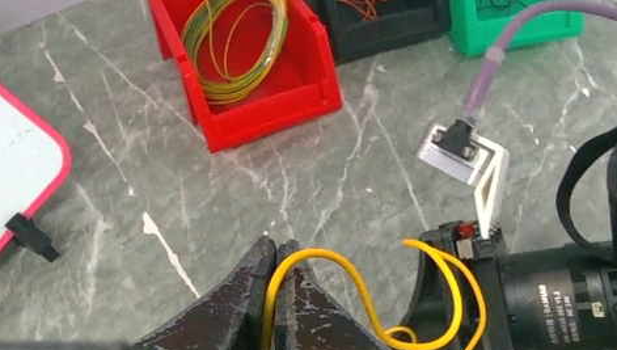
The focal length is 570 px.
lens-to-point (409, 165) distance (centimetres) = 48.4
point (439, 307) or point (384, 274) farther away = point (384, 274)
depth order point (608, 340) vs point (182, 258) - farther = point (182, 258)
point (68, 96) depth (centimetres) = 51.9
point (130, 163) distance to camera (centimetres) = 47.9
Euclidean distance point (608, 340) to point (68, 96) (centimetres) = 46.8
